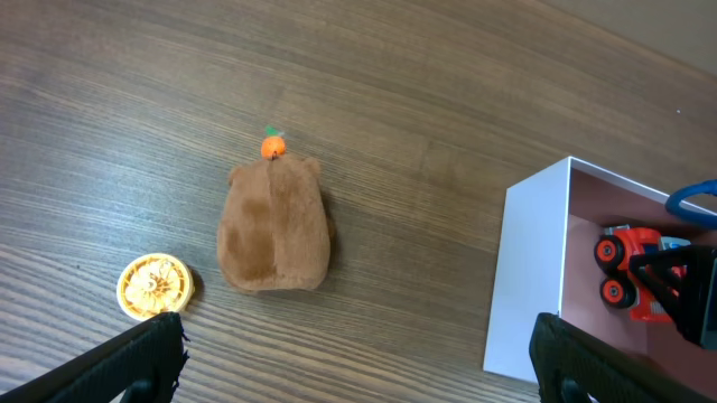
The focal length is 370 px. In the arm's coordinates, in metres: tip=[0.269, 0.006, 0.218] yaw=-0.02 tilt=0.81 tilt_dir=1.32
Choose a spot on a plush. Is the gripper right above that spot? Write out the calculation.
Plush: pixel (272, 233)
Going straight down, the gripper lands at: (296, 326)
Gap right in the picture ≈ -0.025 m
Gap up in the picture ≈ 0.062 m
Picture right, in the arm's axes = (cos(yaw), sin(yaw)) = (cos(-0.02), sin(-0.02)) = (1.000, -0.020)
Picture up, in the arm's axes = (-sin(yaw), cos(yaw)) = (0.020, 1.000)
Move = gap right × picture right + gap up × picture up = -0.025 × (1.000, -0.020) + 0.062 × (0.020, 1.000) = (-0.024, 0.062) m
Target = tip + move = (0.269, 0.006) + (-0.024, 0.062) = (0.245, 0.068) m
Length of the move = √((-0.024)² + 0.062²) = 0.066 m
Lined up (within 0.02 m)? 0.066 ≥ 0.02, so no
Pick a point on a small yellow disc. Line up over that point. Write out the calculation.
Small yellow disc: pixel (155, 284)
Going straight down, the gripper lands at: (296, 326)
Gap right in the picture ≈ -0.110 m
Gap up in the picture ≈ 0.029 m
Picture right, in the arm's axes = (cos(yaw), sin(yaw)) = (cos(-0.02), sin(-0.02)) = (1.000, -0.020)
Picture up, in the arm's axes = (-sin(yaw), cos(yaw)) = (0.020, 1.000)
Move = gap right × picture right + gap up × picture up = -0.110 × (1.000, -0.020) + 0.029 × (0.020, 1.000) = (-0.109, 0.031) m
Target = tip + move = (0.269, 0.006) + (-0.109, 0.031) = (0.160, 0.037) m
Length of the move = √((-0.109)² + 0.031²) = 0.113 m
Lined up already (within 0.02 m)? 0.113 ≥ 0.02, so no
